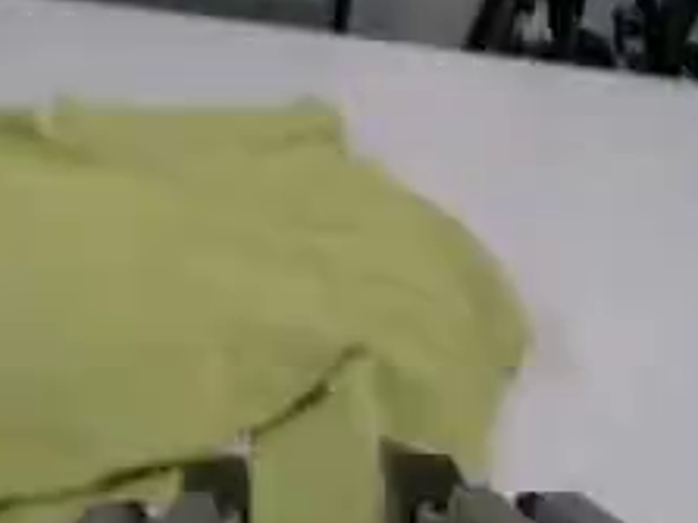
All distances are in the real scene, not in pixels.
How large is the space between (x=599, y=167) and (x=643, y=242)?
0.084 metres

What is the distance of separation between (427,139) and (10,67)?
24.4 centimetres

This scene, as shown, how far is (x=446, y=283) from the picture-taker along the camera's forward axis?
1.369ft

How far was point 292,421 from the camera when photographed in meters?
0.334

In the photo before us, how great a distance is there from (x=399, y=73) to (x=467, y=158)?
0.426ft

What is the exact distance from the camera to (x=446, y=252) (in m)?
0.441

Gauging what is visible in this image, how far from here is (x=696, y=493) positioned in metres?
0.324

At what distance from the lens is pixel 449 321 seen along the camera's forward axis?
0.393 m

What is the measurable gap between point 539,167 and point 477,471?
0.825 ft

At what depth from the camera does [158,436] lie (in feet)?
1.042

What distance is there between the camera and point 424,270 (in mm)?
426

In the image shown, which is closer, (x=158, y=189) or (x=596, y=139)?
(x=158, y=189)

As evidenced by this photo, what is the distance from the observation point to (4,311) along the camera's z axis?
1.215 feet

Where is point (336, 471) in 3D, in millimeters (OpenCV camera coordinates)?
(-4, 63, 314)

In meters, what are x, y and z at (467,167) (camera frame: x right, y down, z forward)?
(0.059, -0.047, 0.529)

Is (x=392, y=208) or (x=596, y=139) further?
(x=596, y=139)

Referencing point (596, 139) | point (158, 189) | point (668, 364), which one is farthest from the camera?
point (596, 139)

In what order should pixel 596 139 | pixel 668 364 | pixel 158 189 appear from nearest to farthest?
pixel 668 364
pixel 158 189
pixel 596 139

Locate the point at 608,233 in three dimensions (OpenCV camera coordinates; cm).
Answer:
(11.8, -1.3, 48.0)

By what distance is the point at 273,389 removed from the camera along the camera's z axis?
34.2 centimetres

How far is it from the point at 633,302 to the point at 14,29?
0.437 metres

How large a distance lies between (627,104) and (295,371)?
365 mm
